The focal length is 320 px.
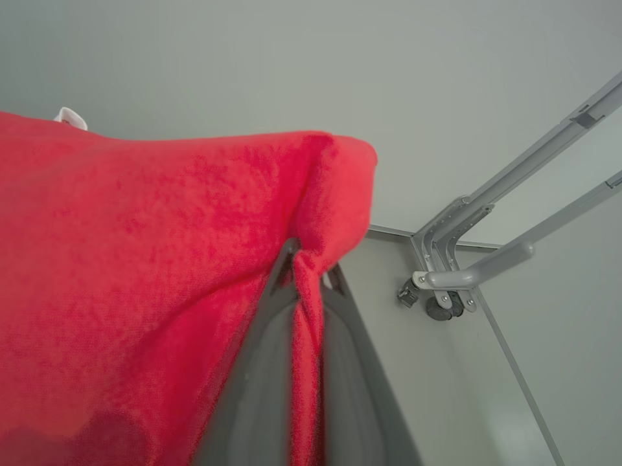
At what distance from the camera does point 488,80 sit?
508 mm

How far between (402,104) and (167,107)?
381mm

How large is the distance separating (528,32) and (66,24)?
62.4cm

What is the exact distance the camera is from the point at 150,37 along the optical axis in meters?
0.39

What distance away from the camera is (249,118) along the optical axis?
0.52 m

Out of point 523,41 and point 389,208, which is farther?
point 389,208

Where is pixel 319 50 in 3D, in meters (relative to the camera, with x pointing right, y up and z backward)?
(0.011, 0.263, -0.446)

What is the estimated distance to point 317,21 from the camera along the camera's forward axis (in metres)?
0.41

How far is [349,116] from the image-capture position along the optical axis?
54.4 cm

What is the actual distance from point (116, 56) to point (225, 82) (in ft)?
0.47

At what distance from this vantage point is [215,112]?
1.630 ft

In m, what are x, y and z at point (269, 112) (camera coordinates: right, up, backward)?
(-0.069, 0.199, -0.515)

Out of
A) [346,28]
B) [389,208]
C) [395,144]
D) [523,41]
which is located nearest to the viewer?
[346,28]

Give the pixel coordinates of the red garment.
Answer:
[90,259]

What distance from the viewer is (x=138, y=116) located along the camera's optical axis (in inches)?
18.73

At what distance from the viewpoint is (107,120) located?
47.0 cm

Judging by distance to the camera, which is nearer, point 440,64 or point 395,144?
point 440,64

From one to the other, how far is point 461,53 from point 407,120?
0.13 metres
